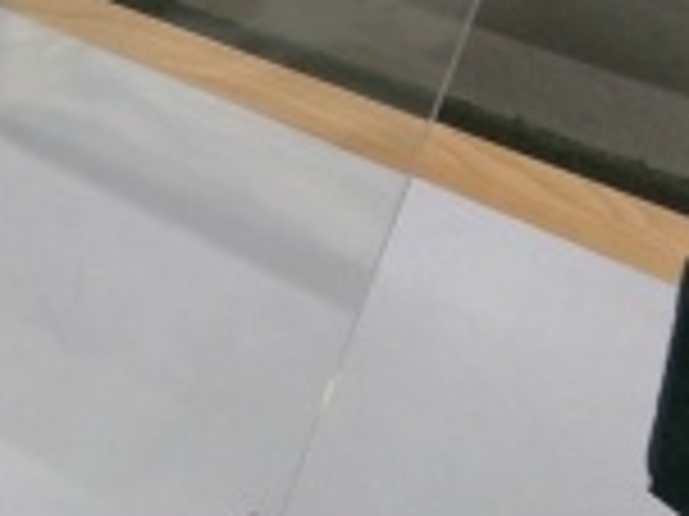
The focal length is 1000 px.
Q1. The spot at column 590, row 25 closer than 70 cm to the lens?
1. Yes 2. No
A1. 2

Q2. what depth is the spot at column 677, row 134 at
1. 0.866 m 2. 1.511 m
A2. 2

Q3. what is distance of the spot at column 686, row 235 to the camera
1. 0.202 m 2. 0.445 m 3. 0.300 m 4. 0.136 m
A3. 2

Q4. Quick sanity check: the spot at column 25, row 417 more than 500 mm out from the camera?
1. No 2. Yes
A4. 1

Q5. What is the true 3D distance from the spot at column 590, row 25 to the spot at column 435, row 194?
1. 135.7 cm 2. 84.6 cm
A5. 1

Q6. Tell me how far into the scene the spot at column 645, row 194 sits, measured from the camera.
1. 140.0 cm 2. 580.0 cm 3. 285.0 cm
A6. 1

